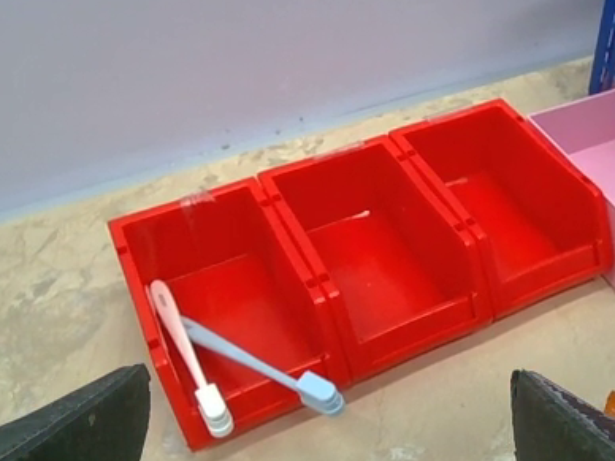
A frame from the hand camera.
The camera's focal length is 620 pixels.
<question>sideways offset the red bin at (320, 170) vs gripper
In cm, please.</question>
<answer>Left by 2.4 cm</answer>
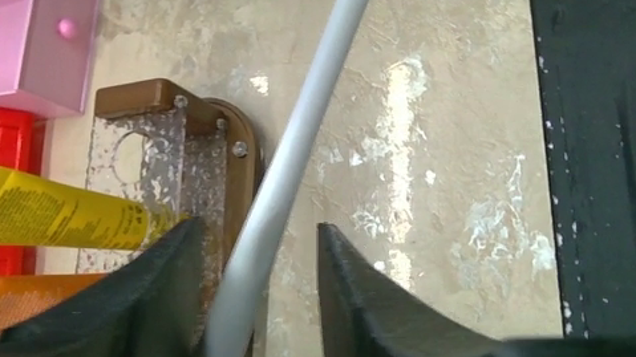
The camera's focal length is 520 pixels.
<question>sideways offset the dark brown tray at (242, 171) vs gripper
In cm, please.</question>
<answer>Left by 2.4 cm</answer>
